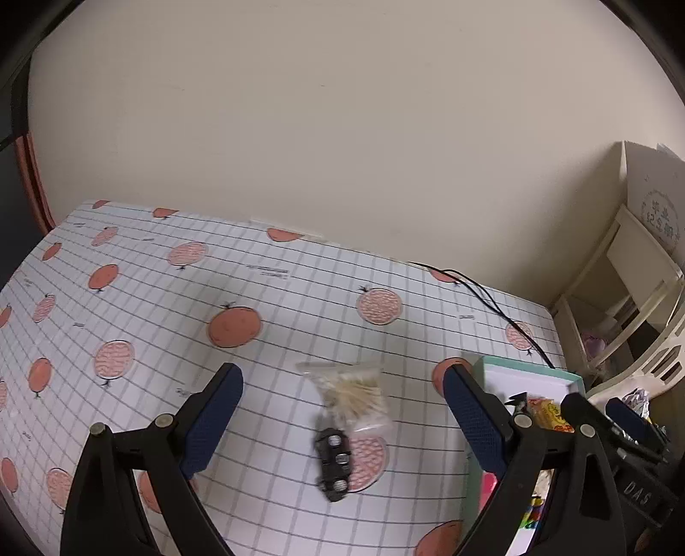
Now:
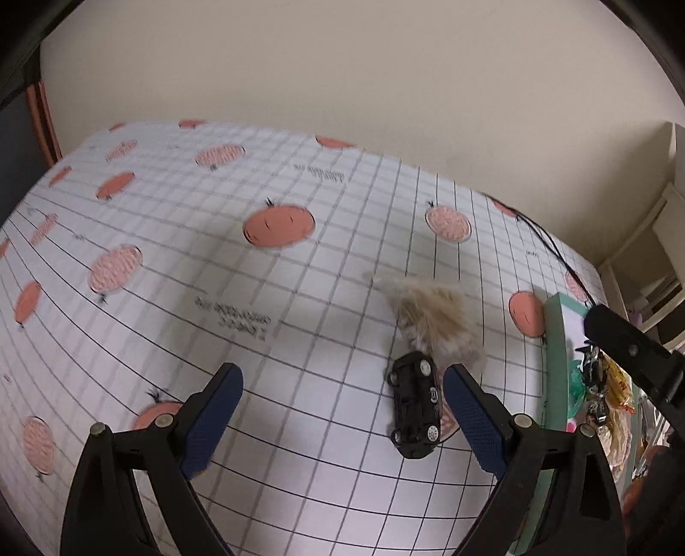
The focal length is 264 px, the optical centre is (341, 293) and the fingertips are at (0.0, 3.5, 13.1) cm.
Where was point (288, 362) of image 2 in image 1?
[243, 435]
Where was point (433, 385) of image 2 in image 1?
[343, 452]
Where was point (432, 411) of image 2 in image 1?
[340, 470]
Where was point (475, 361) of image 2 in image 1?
[387, 431]
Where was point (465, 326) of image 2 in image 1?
[374, 406]
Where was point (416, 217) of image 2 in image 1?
[348, 305]
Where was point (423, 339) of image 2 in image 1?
[341, 417]
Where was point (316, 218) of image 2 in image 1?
[263, 318]
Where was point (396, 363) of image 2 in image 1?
[321, 434]
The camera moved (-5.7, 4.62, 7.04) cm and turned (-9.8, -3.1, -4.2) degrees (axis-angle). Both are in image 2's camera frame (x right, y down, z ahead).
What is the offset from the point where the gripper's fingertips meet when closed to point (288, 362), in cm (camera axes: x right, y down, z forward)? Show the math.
Same point in image 1: (243, 435)
Lens distortion: too large to triangulate
Depth ≈ 18.3 cm
Right of the camera ≈ -3.8 cm
Down from the camera ≈ 4.9 cm
From the fingertips = (right, down, depth) − fingertips = (-3.8, 4.9, 18.3) − (0.0, 3.5, 13.1) = (-3.8, 1.4, 5.2) cm
Between the fingers? no
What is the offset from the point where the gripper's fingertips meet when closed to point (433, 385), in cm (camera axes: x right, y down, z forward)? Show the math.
Same point in image 1: (343, 452)
Lens distortion: too large to triangulate
Depth ≈ 15.9 cm
Right of the camera ≈ 6.1 cm
Down from the camera ≈ 6.1 cm
From the fingertips = (right, down, depth) − fingertips = (6.1, 6.1, 15.9) − (0.0, 3.5, 13.1) = (6.1, 2.6, 2.8) cm
Between the fingers? no
